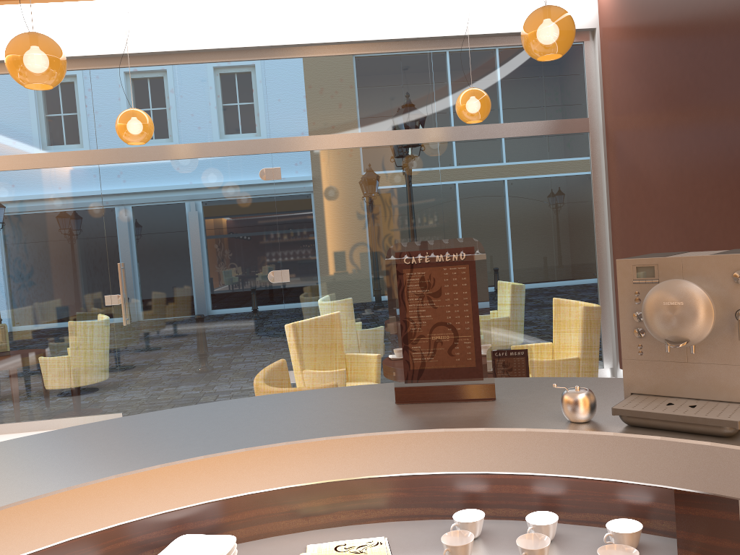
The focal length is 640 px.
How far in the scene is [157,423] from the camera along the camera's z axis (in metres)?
1.65

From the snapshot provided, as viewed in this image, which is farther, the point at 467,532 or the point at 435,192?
the point at 435,192

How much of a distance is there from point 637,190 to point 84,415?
5622mm

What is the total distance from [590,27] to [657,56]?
1.21m

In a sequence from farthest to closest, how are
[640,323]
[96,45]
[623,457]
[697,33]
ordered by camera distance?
[96,45]
[697,33]
[640,323]
[623,457]

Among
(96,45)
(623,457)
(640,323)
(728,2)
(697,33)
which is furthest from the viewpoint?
(96,45)

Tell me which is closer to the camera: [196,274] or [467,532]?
[467,532]

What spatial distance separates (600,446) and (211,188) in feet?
17.8

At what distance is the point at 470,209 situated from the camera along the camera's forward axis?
639 centimetres

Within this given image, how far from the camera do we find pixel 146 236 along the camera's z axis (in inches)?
243

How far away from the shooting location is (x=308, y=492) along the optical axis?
1585 mm

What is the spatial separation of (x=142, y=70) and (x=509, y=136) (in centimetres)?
361

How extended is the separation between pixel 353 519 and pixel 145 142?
437cm

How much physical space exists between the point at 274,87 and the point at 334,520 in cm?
528

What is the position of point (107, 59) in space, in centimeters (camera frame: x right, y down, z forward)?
(-249, -206, 607)

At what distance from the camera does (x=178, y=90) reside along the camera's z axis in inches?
242

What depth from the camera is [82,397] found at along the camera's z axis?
6185 millimetres

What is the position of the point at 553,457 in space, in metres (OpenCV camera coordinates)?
(0.38, 0.38, 1.34)

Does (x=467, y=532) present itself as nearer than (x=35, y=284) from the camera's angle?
Yes

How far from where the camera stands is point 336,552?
1.45 m

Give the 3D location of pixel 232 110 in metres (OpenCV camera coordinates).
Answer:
(-1.33, -1.61, 6.18)

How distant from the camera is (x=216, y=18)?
6053 mm

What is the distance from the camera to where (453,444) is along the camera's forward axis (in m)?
1.40
